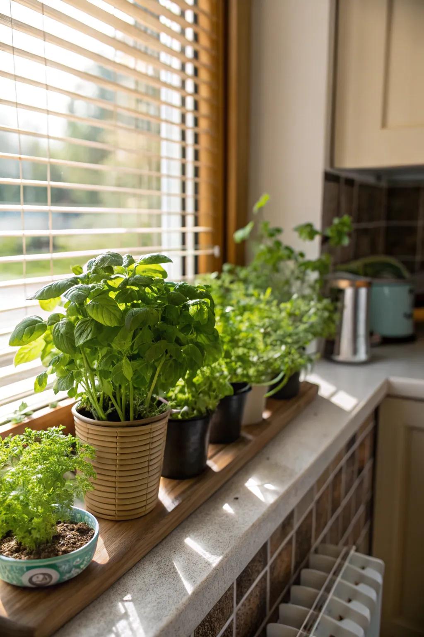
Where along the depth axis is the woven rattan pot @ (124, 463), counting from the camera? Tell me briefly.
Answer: About 1.21 m from the camera.
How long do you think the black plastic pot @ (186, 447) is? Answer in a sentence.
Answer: It measures roughly 0.10 m.
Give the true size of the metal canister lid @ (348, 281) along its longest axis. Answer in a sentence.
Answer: It's about 0.10 m long.
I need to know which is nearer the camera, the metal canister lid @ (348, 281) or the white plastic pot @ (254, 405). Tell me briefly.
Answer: The white plastic pot.
